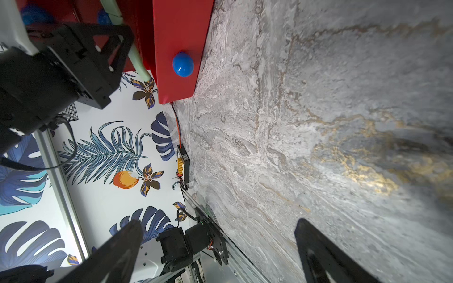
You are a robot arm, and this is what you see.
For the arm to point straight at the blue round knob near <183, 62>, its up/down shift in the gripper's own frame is 0.079 m up.
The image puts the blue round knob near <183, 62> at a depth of 0.200 m.
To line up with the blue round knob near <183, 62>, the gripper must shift left.
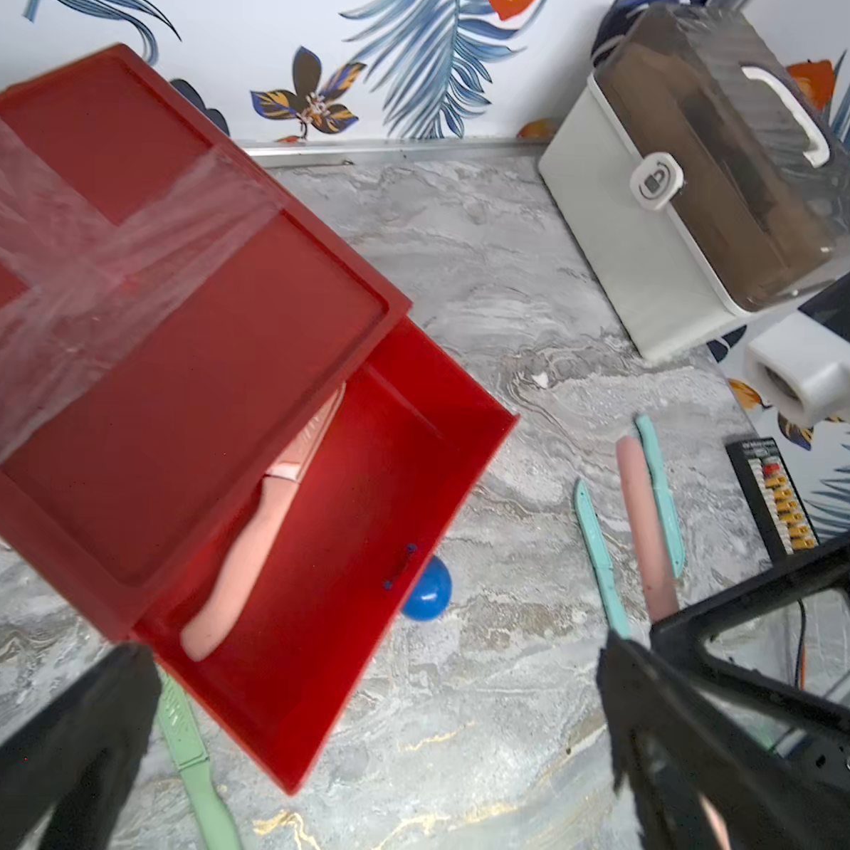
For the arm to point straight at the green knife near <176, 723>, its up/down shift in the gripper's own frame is 0.249 m down.
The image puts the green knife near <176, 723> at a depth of 0.332 m.
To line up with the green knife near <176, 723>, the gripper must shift left.
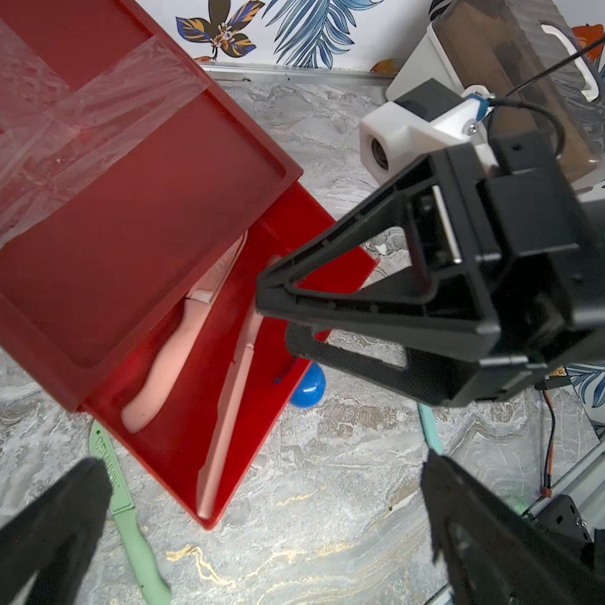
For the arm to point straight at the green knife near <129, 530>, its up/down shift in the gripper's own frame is 0.240 m down.
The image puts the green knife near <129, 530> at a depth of 0.311 m.
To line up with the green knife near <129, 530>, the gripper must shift left.
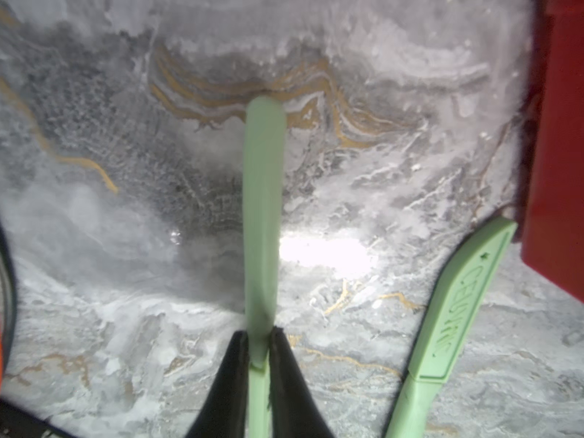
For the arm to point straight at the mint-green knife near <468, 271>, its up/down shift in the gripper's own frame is 0.021 m up.
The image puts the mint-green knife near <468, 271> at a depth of 0.101 m.
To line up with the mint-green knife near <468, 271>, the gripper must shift right.
